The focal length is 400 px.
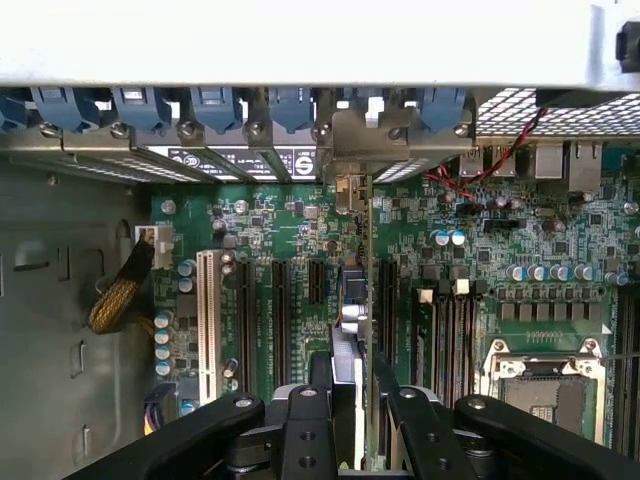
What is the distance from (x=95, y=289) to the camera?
184 millimetres

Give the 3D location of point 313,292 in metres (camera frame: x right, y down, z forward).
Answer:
(-0.003, 0.027, 0.223)

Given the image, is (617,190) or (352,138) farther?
(617,190)

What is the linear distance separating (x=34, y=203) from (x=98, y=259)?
0.048 m

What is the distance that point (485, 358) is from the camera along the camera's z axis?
0.763 feet

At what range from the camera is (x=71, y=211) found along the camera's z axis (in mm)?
165

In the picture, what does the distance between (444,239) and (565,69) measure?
14.9 centimetres

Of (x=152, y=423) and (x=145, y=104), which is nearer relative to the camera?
(x=145, y=104)

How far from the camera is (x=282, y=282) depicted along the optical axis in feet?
0.724

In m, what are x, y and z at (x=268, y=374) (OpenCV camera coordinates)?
(-0.030, 0.076, 0.231)

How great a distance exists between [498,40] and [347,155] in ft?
0.174

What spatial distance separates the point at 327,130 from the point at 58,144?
80 millimetres

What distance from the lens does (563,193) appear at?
0.676 feet

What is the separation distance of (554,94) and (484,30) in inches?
1.22

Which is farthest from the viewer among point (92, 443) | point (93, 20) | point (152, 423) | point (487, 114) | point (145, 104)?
point (152, 423)

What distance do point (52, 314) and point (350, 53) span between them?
0.151 m

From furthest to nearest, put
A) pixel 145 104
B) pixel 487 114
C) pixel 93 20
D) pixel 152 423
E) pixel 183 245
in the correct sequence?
pixel 183 245 > pixel 152 423 > pixel 487 114 > pixel 145 104 > pixel 93 20

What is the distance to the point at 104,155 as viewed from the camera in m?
0.123

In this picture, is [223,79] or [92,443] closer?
[223,79]

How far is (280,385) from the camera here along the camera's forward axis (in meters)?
0.227

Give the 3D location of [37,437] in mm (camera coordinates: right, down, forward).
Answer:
(-105, 72, 145)

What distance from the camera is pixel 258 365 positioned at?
23.0cm

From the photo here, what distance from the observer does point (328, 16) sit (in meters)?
0.073
